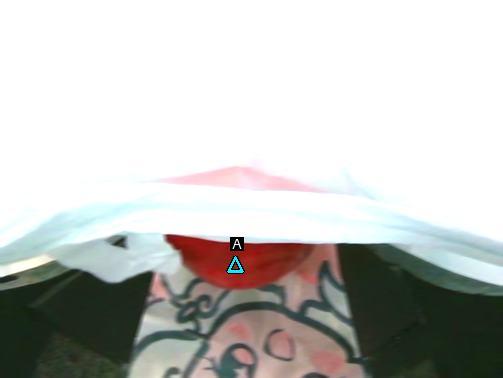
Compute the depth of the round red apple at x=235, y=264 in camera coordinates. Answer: approx. 124mm
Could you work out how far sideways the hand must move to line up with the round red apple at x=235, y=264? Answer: left: 3mm
